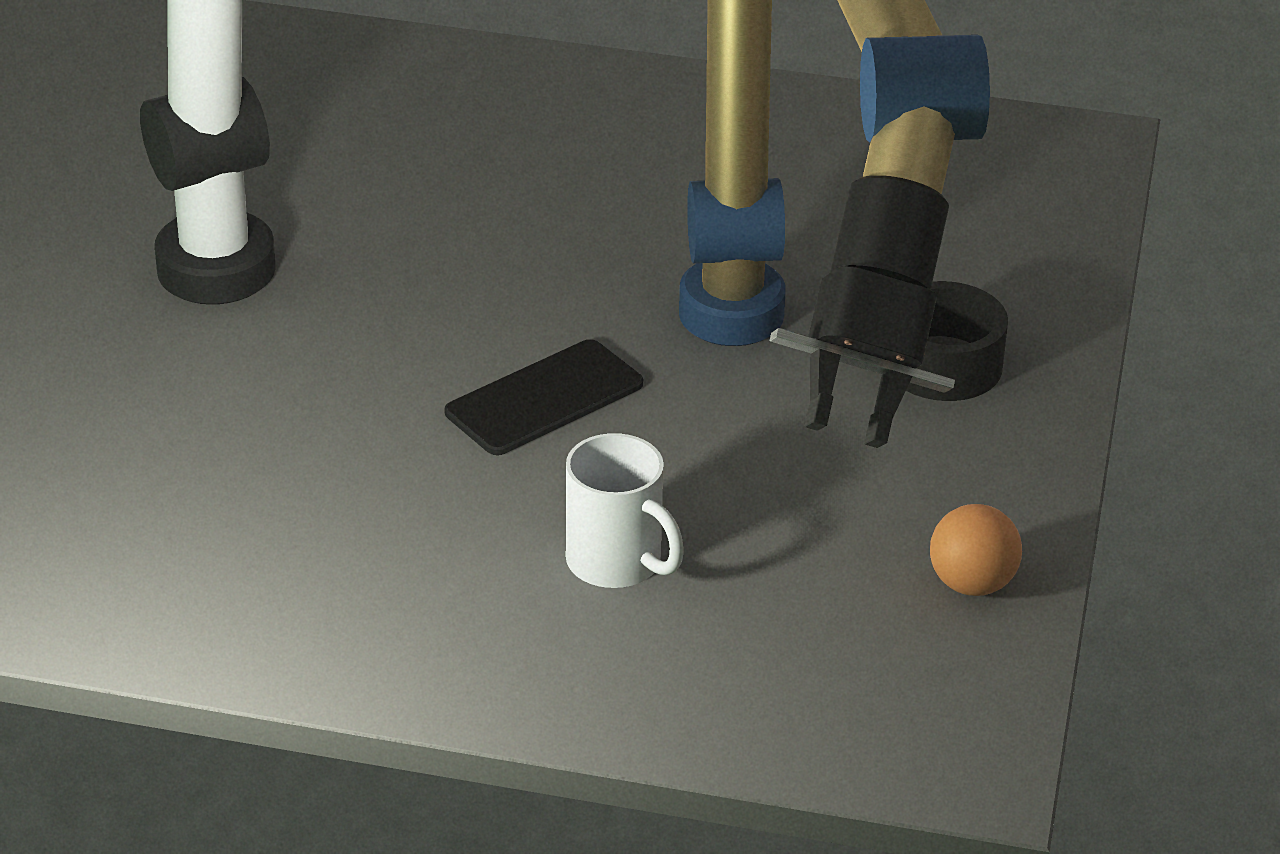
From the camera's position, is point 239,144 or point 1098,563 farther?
point 1098,563

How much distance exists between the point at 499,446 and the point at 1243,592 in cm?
154.9

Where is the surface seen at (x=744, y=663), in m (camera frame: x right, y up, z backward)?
(0.074, -0.168, -2.125)

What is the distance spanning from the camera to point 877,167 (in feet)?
6.069

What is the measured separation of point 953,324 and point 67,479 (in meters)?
0.716

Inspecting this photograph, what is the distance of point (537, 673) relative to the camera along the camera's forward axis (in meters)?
2.114

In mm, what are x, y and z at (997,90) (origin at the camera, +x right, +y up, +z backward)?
(534, 503, -4468)

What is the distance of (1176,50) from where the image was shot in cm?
456.7

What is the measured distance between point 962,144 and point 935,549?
1.985 feet

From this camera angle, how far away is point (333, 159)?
262.1 centimetres

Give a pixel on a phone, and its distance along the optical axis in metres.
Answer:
(543, 397), 2.348 metres

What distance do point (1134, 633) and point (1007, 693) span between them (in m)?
1.463

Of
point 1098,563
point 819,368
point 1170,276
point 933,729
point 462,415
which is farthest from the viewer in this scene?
point 1170,276

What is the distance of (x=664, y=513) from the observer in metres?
2.134

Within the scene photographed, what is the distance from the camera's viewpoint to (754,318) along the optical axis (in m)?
2.401

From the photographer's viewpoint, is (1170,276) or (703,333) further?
(1170,276)

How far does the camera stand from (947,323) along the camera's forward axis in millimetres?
2426

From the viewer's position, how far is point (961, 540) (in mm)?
2146

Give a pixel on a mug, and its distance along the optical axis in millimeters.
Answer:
(617, 512), 2141 millimeters
